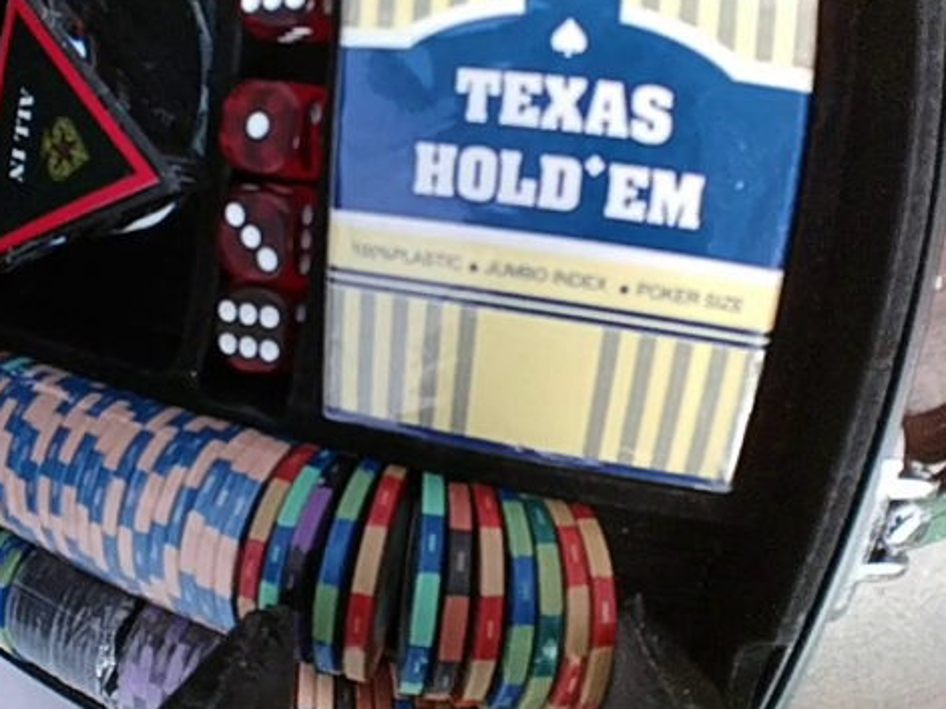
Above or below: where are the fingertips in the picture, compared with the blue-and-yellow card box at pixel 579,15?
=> below
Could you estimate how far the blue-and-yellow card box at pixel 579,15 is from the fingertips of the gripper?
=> approximately 0.091 metres
